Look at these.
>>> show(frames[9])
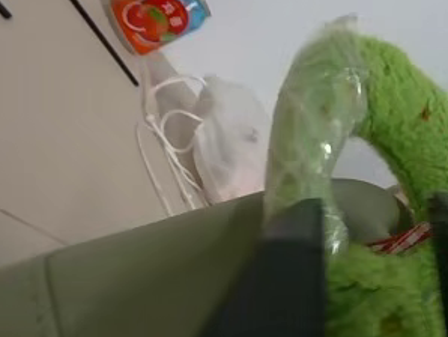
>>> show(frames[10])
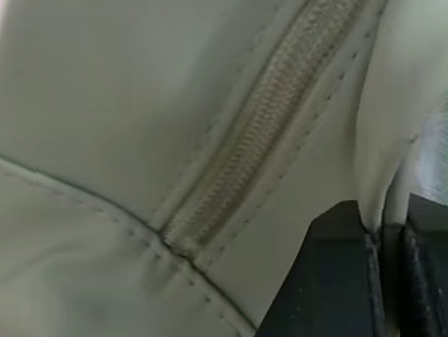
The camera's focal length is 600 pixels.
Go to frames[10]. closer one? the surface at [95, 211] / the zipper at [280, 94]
the zipper at [280, 94]
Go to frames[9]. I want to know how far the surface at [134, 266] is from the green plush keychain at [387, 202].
around 5.1 centimetres
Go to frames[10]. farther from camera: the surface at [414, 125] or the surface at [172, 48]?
the surface at [172, 48]
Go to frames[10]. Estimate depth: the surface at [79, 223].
around 12.4 centimetres
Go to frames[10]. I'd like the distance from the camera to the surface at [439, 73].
around 7.6 centimetres
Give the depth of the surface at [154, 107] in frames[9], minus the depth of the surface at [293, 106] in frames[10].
50.7 centimetres
